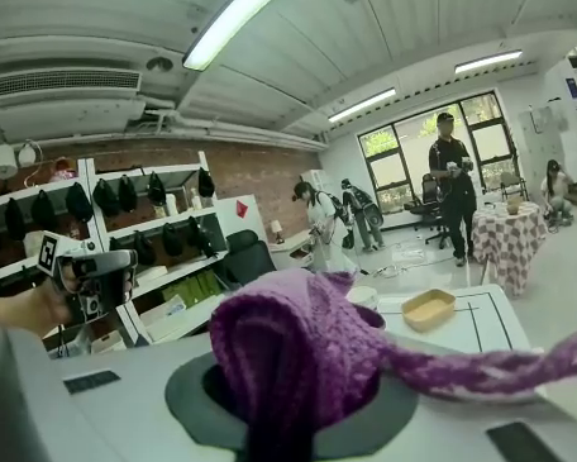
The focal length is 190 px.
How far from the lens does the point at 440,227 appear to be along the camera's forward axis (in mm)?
2787

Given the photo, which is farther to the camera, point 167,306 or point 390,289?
point 390,289

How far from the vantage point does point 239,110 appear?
2755 millimetres

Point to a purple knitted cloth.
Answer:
(305, 352)

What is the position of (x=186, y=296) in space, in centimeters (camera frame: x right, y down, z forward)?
(-100.9, 65.5, 173.5)

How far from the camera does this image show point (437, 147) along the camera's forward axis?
1.747 meters

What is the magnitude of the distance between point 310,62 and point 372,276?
3129 mm

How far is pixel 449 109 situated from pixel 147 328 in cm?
639.3

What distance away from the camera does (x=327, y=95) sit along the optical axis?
2795mm

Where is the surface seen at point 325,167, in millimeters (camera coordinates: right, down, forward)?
(1076, -1827, 5305)

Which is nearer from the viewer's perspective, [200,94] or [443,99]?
[200,94]

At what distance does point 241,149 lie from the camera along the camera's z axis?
10.294 ft

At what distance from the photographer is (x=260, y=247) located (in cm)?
207.6

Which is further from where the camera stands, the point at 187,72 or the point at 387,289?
the point at 387,289

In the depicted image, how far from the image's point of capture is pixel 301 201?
14.094ft

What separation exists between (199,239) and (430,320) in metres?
1.638

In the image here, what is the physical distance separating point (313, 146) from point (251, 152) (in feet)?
6.370

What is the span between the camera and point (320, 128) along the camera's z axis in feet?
14.857
